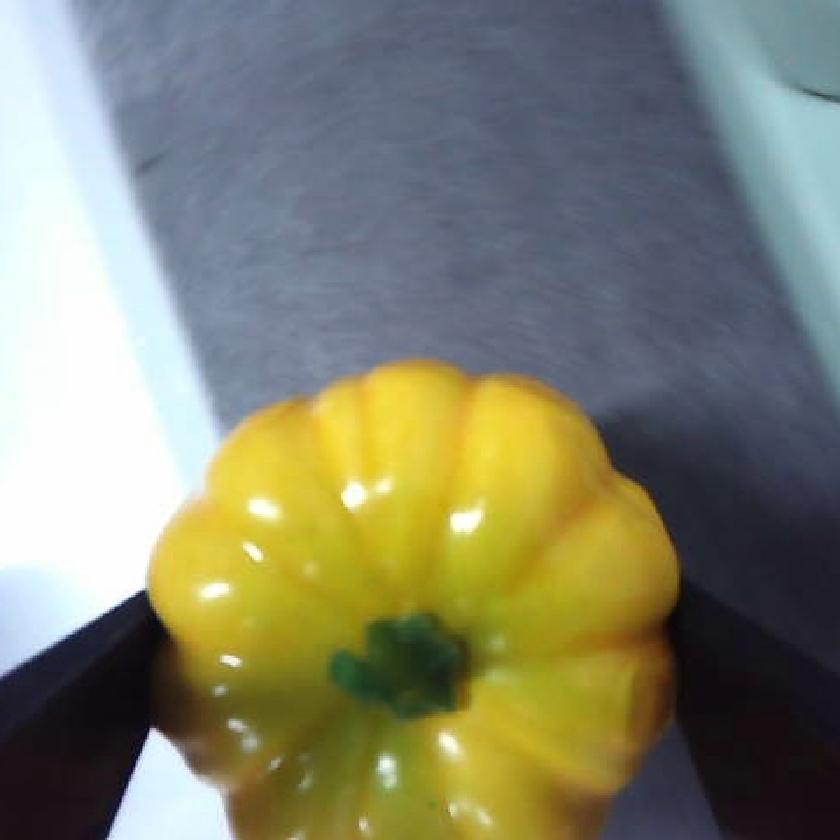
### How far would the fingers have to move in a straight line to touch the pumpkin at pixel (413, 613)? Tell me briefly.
The gap from the gripper tips to the pumpkin at pixel (413, 613) is around 1.9 centimeters.

